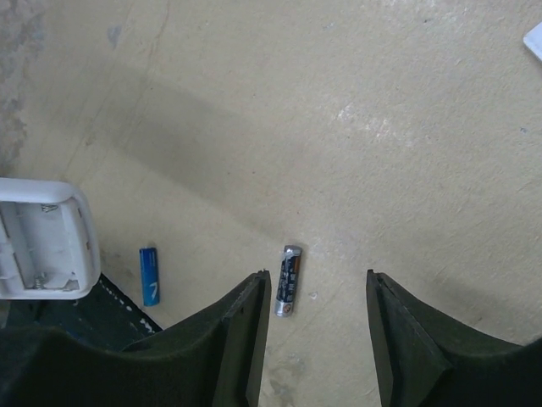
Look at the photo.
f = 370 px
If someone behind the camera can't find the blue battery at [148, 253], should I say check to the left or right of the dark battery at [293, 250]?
Left
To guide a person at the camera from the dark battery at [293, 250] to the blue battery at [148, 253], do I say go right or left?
Left
